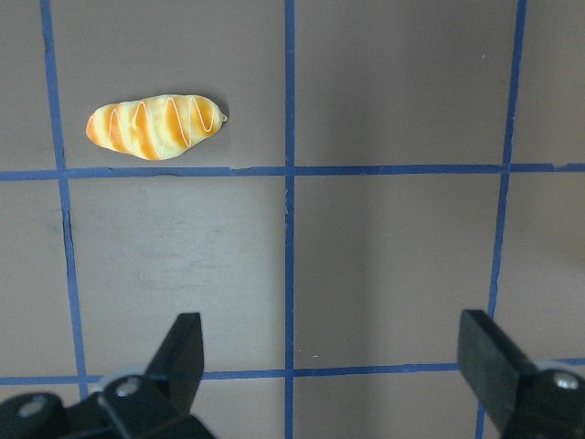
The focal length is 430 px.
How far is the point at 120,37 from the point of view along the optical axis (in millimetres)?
426

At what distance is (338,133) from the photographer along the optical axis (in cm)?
45.6

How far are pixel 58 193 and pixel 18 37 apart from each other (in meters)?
0.157

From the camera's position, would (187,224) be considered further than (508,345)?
Yes

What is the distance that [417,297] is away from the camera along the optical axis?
49.9 cm

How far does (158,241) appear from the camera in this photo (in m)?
0.470

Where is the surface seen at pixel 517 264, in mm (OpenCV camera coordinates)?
(253, 55, 497)

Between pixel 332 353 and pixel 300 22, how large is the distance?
0.368 meters

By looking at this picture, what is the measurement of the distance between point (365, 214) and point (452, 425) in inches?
11.68

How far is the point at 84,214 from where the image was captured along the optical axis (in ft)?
1.505

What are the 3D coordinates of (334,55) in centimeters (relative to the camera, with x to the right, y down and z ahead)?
(3.5, -16.7, 44.0)

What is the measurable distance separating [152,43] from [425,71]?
28.1cm

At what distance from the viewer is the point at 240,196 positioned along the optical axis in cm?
46.4

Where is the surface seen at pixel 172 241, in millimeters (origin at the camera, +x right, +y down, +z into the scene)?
(-141, 26, 470)

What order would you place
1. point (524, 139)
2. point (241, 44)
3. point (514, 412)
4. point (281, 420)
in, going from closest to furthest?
point (514, 412), point (241, 44), point (524, 139), point (281, 420)

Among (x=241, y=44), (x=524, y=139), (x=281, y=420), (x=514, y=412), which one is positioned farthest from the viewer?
(x=281, y=420)

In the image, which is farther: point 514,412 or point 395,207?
point 395,207

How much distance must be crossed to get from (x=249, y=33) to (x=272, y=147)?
0.381ft

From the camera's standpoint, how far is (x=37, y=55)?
0.425 m

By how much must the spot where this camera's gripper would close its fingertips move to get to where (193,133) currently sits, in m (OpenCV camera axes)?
(-0.116, -0.121, 0.258)

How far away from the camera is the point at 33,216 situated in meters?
0.456

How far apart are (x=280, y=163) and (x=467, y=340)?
344mm

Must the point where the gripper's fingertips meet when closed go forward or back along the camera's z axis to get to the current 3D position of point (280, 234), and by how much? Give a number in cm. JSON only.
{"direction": "forward", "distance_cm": 31.6}

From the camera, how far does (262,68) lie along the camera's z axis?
0.439 meters

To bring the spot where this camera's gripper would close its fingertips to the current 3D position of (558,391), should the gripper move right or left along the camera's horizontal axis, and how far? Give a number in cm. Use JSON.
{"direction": "right", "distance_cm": 4.7}

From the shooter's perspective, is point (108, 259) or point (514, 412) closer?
point (514, 412)

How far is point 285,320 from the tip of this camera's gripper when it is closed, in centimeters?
34.8
